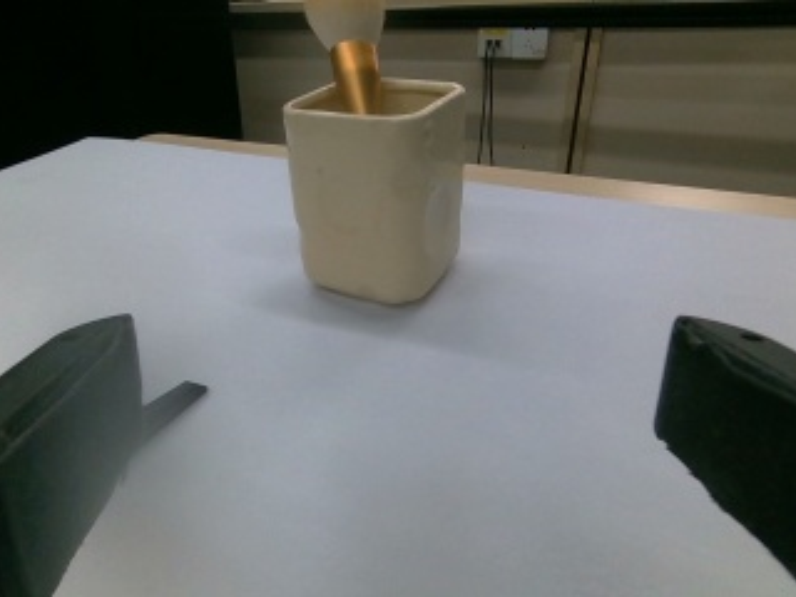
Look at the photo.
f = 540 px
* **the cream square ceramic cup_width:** 9.5 centimetres.
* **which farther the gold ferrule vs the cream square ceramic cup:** The gold ferrule.
